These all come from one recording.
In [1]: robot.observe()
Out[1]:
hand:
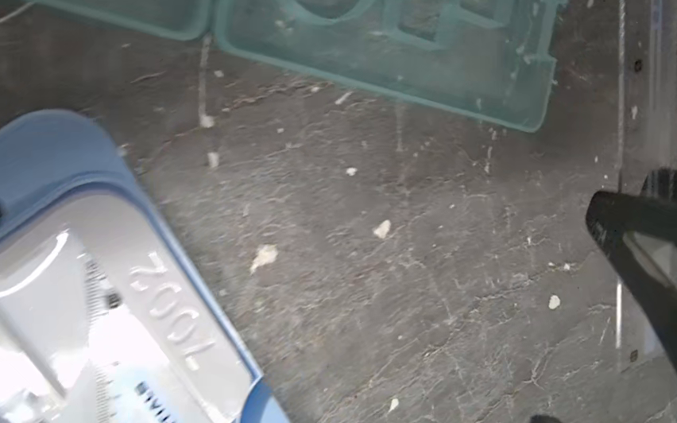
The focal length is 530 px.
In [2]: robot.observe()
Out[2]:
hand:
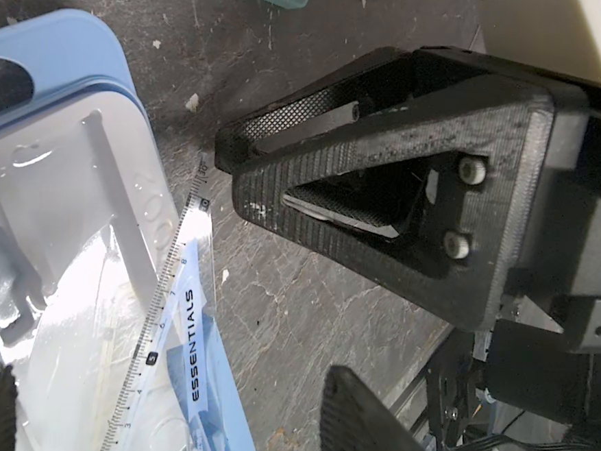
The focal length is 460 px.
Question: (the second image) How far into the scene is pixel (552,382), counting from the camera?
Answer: 426 mm.

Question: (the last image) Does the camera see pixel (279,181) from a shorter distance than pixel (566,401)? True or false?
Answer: True.

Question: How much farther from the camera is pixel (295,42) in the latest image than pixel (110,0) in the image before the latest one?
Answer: 83 mm.

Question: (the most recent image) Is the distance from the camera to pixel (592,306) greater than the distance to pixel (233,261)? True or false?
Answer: False.

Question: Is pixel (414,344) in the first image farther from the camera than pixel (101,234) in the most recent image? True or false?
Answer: True.

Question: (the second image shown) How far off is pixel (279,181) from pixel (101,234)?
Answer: 53 mm.

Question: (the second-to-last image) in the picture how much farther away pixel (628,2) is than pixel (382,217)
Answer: 55 mm.

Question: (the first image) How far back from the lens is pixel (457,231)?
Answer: 238 mm.

